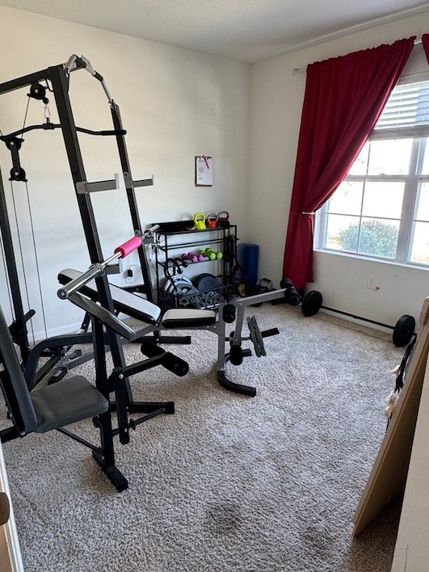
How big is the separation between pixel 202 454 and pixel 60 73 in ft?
6.48

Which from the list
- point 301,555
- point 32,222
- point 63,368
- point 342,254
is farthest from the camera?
point 342,254

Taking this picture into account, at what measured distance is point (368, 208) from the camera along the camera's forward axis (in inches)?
140

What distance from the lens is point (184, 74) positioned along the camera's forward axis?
375 cm

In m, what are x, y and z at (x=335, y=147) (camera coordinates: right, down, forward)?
(1.10, -1.26, 3.48)

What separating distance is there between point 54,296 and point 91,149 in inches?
52.8

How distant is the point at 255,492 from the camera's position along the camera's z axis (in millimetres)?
1742

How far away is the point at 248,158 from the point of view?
14.6 ft

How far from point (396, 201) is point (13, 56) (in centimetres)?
328

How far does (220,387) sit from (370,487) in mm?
1326

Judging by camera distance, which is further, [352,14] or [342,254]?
[342,254]

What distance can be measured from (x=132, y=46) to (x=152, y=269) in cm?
202

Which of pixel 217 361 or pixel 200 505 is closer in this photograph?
pixel 200 505

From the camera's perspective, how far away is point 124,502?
5.55 ft

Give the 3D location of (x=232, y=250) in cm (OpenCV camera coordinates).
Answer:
(21, -41, 442)

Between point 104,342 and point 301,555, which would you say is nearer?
point 301,555

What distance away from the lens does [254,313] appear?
3.96 metres

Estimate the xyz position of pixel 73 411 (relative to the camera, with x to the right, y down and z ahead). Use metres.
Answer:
(-0.57, 0.51, 1.54)

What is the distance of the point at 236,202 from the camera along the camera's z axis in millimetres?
4473

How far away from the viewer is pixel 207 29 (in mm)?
3186

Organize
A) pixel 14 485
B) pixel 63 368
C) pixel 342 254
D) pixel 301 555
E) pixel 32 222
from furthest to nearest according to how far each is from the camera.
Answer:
pixel 342 254 → pixel 32 222 → pixel 63 368 → pixel 14 485 → pixel 301 555

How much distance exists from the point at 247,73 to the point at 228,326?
2812 millimetres

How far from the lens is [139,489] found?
176 cm
